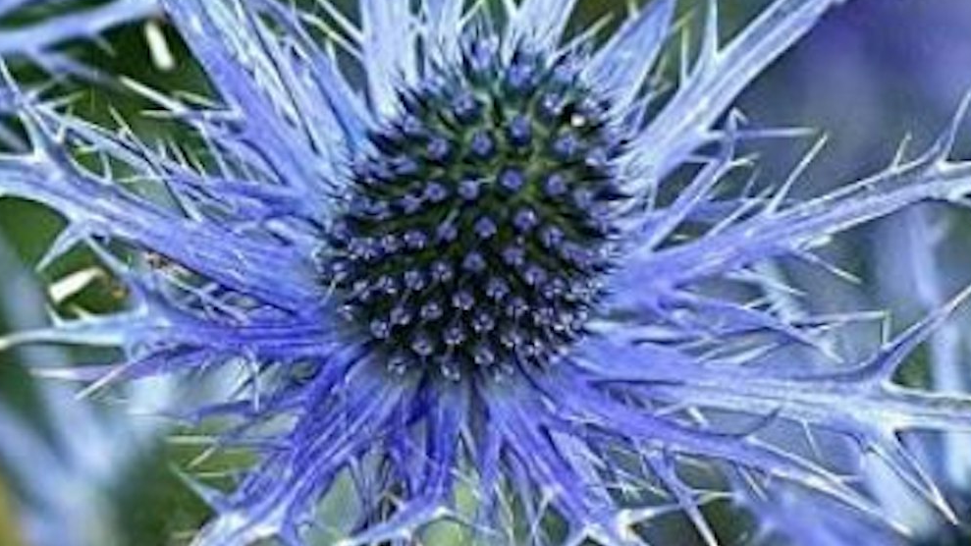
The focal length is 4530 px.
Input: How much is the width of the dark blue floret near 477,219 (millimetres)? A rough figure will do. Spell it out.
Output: eighteen millimetres
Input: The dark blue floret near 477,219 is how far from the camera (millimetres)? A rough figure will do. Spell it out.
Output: two hundred ninety-four millimetres
